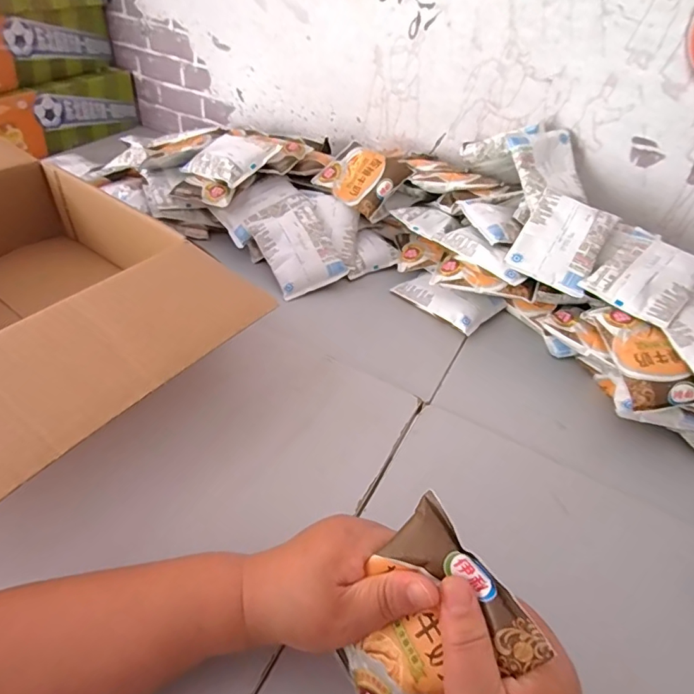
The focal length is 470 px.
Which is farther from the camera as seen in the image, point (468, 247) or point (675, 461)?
point (468, 247)

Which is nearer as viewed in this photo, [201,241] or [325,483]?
[325,483]

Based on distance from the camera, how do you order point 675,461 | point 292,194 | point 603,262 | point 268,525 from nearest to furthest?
point 268,525 < point 675,461 < point 603,262 < point 292,194

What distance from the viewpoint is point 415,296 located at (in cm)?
64.2

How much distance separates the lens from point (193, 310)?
431 mm

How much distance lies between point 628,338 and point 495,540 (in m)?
0.253

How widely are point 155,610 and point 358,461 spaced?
0.217m

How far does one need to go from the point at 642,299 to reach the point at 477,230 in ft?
0.675

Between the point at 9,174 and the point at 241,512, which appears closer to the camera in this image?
the point at 241,512

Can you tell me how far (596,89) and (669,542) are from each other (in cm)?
54.2

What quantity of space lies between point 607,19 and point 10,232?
791 mm

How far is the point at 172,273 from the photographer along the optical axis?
46.3 centimetres

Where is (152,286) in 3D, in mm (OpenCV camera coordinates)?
(-184, -57, 446)

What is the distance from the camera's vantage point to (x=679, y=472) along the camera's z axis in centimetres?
46.8

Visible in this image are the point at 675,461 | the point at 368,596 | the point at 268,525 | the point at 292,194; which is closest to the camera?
the point at 368,596

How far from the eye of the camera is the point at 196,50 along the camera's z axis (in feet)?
2.798

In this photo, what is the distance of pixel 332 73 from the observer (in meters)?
0.751

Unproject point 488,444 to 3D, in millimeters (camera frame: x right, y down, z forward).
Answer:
(142, 97, 474)

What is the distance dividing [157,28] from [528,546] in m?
1.020

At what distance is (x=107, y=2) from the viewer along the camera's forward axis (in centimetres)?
87.7

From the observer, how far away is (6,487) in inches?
11.97

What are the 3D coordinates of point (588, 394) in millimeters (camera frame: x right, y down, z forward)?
(281, 55, 550)

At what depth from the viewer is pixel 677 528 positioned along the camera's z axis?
0.426 meters
